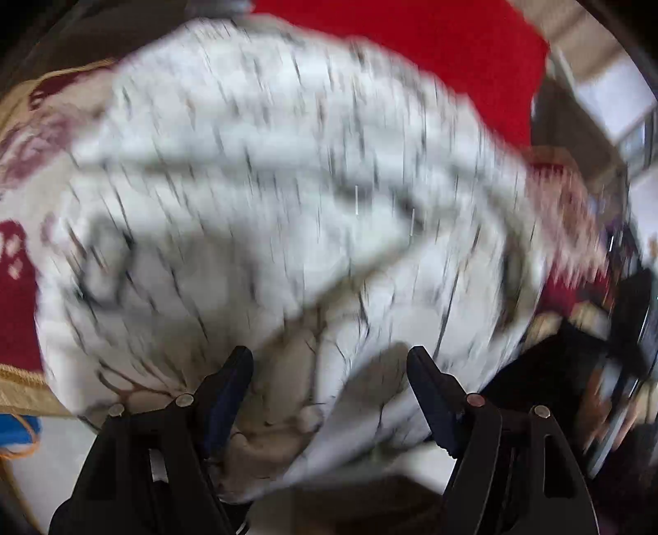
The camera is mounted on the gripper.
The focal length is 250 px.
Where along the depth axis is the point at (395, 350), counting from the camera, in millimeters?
Approximately 122 mm.
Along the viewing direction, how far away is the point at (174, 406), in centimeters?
Approximately 6.4 cm.
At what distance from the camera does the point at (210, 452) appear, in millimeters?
Approximately 58 mm.
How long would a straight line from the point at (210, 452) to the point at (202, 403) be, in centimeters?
Approximately 1.7 cm.
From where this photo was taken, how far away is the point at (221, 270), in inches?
Approximately 4.3 in.
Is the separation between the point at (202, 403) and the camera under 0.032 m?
No.
